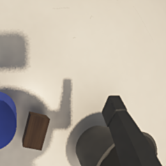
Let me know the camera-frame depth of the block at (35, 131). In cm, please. 16.9cm.
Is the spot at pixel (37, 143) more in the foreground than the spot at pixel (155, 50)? Yep.
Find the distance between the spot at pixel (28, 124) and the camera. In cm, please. 16.7cm.
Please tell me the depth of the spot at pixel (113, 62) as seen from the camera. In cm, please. 23.4cm.
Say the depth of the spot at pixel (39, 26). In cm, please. 19.4cm.
